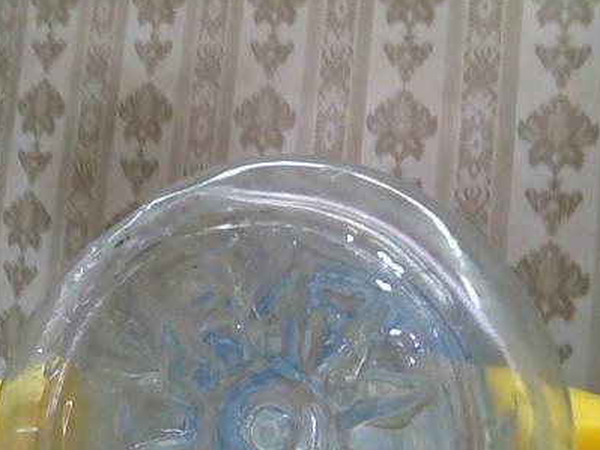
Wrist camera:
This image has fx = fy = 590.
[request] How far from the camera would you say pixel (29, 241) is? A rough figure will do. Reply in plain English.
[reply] Estimated at 68 centimeters.
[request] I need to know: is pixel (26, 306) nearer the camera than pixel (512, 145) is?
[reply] no
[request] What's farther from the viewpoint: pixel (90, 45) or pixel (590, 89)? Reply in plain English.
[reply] Pixel (90, 45).
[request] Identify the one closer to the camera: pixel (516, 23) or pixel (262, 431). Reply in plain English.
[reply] Pretty sure it's pixel (262, 431).
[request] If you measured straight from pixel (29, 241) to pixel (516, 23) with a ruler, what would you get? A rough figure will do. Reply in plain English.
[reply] About 58 centimeters.
